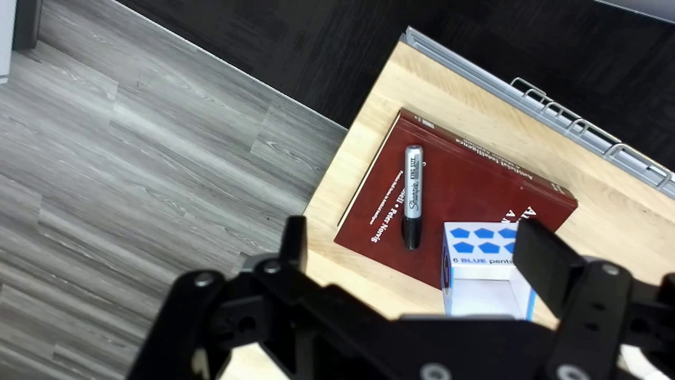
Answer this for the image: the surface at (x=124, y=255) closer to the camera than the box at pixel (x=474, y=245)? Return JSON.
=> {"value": false}
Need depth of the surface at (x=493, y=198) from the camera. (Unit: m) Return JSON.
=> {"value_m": 0.475}
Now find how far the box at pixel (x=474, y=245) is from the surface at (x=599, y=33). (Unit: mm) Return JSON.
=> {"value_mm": 1094}
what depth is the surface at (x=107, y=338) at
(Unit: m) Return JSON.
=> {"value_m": 2.093}
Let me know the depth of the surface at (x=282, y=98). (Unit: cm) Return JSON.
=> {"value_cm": 138.6}
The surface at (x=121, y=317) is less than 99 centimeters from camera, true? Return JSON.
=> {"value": false}
